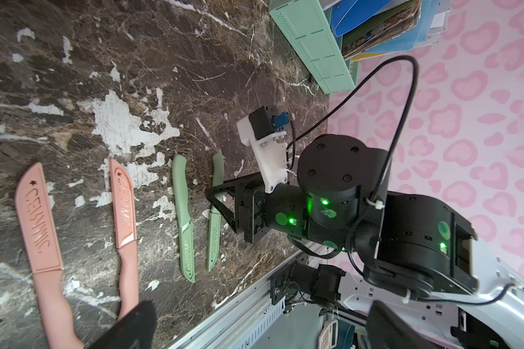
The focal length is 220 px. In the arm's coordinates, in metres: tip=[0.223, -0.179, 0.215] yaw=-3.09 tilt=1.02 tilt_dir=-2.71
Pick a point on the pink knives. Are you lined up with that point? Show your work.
Pink knives: pixel (41, 244)
Going straight down, the gripper lands at: (83, 228)
Gap right in the picture ≈ -0.030 m
Gap up in the picture ≈ -0.004 m
Picture right, in the arm's axes = (cos(yaw), sin(yaw)) = (cos(-3.09), sin(-3.09)) = (-0.999, -0.052)
Picture up, in the arm's axes = (-sin(yaw), cos(yaw)) = (0.052, -0.999)
Move = gap right · picture right + gap up · picture up = -0.030 · (-0.999, -0.052) + (-0.004) · (0.052, -0.999) = (0.030, 0.006) m
Target = tip + move = (0.223, -0.179) + (0.030, 0.006) = (0.253, -0.173) m
Distance to move = √(0.030² + 0.006²) = 0.031 m
Lined up (within 0.02 m)? 0.031 ≥ 0.02, so no
